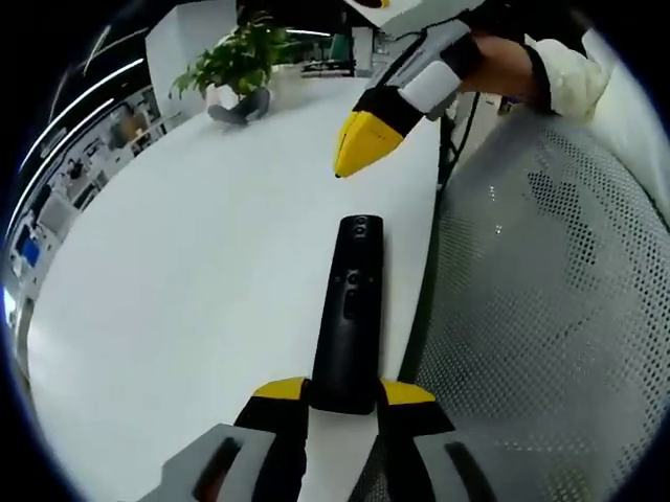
> Hey, how wide's the long black remote at (345,373) in mm? Tell me briefly.
Somewhere near 33 mm.
> How far back from the lens is the long black remote at (345,373) in mm? Tell me briefly.
Close to 106 mm.
